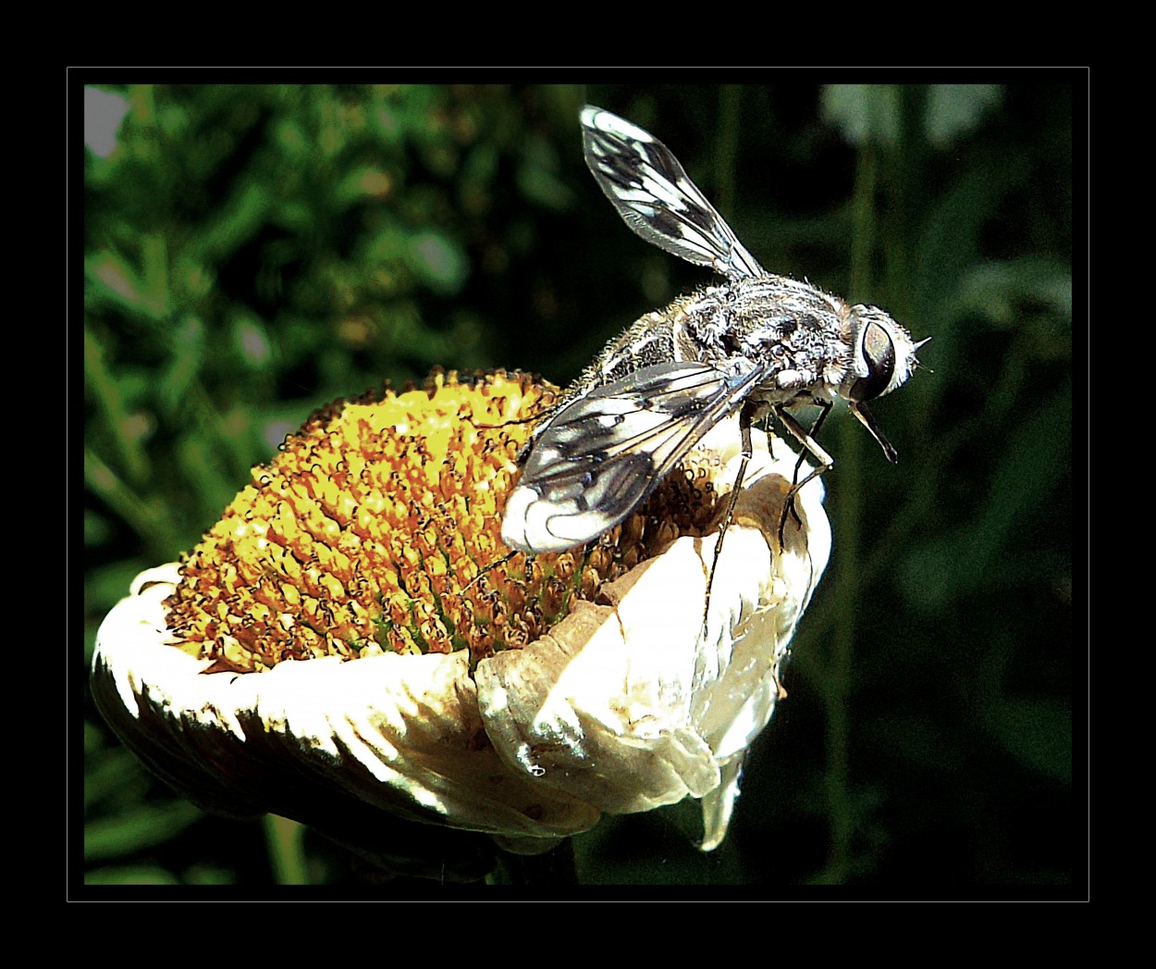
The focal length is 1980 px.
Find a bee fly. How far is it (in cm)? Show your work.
Location: (689, 358)
Edges: (522, 550), (768, 275)
Span in the image = √((768 − 522)² + (550 − 275)²) = 369 px
Real span ≈ 1.4 cm
Distance from the camera = focal length × real span / span in the image = 1980 × 1.4 / 369 = 7.5 cm
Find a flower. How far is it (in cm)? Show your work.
Location: (462, 633)
Edges: (98, 656), (809, 598)
Span in the image = √((809 − 98)² + (656 − 598)²) = 713 px
Real span ≈ 2.7 cm
Distance from the camera = focal length × real span / span in the image = 1980 × 2.7 / 713 = 7.5 cm
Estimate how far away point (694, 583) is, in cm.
7.1
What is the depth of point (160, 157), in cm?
11.0
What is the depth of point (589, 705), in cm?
6.9
